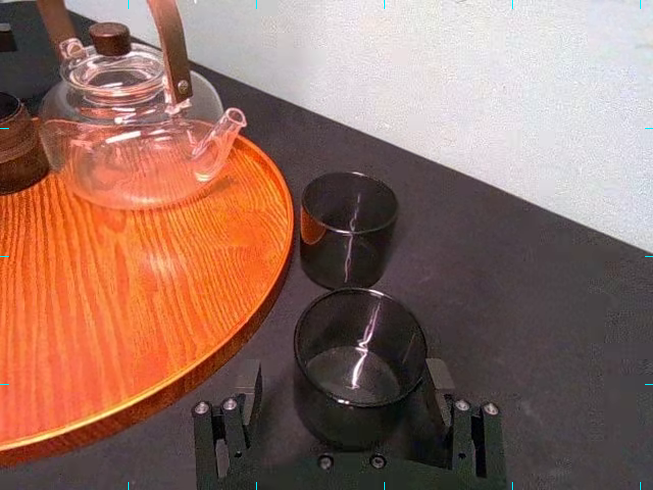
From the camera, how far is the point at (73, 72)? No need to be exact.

289 mm

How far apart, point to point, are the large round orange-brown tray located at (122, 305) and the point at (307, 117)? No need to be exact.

302 mm

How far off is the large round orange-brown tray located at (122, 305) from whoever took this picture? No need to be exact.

259 mm

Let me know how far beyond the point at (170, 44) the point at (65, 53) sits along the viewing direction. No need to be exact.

53 mm

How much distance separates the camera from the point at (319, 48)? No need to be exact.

434 mm

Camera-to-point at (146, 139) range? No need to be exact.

286 mm

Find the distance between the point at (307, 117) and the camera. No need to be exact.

467 mm

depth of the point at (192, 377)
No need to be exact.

219 mm

